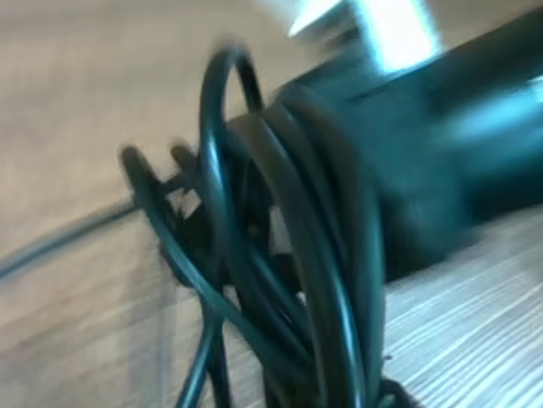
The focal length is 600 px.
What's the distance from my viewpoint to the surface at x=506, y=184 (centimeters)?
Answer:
14.8 cm.
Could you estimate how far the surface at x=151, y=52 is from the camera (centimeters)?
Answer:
37.0 cm.
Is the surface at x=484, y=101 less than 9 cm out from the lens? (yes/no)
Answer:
No.
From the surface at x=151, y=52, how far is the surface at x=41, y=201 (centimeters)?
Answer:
11.2 cm.
